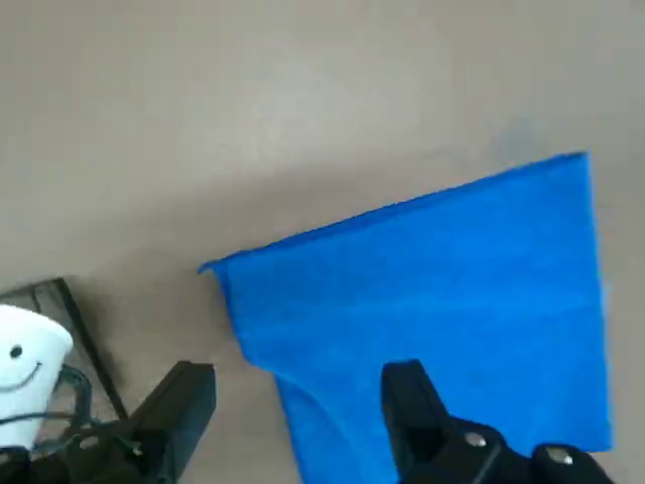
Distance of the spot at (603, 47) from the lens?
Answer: 36.8 centimeters.
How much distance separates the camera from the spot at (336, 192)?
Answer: 37.3 centimeters.
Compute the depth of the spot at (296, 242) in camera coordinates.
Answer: 37.6 centimeters.
